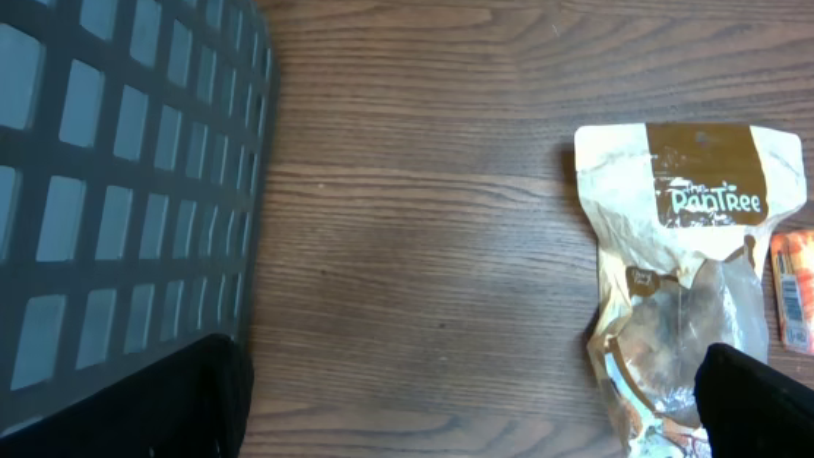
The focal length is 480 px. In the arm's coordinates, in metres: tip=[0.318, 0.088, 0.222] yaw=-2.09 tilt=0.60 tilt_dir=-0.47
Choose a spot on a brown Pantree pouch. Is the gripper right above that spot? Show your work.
Brown Pantree pouch: at (690, 186)
Spot straight below the gripper: (477, 294)
Error right in the picture ≈ 0.124 m
Error up in the picture ≈ 0.066 m
Picture right, in the arm's axes = (cos(yaw), sin(yaw)) = (cos(-2.09), sin(-2.09)) = (-0.496, -0.868)
Picture up, in the arm's axes = (-sin(yaw), cos(yaw)) = (0.868, -0.496)
Move = error right * picture right + error up * picture up = 0.124 * (-0.496, -0.868) + 0.066 * (0.868, -0.496) = (-0.004, -0.140) m
New position = tip + move = (0.318, 0.088) + (-0.004, -0.140) = (0.314, -0.052) m
Length of the move = sqrt((-0.004)^2 + (-0.140)^2) = 0.140 m
Lined up (within 0.02 m)? 0.140 >= 0.02, so no
